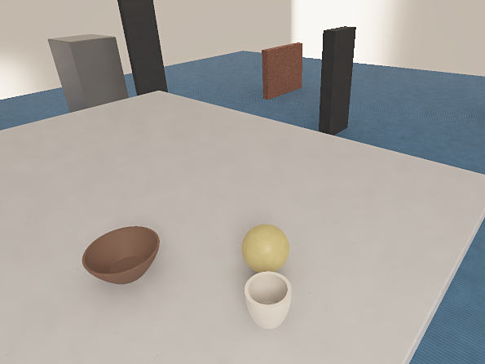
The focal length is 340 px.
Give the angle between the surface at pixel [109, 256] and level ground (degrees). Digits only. 55
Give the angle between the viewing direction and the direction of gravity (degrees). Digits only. 60
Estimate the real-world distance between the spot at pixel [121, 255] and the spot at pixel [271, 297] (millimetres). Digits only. 206
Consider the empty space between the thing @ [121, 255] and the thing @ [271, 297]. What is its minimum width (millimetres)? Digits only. 121
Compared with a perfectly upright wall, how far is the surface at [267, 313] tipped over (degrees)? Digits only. 4
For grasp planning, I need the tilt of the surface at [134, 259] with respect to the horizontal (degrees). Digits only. 2
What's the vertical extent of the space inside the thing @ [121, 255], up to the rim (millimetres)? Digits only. 32
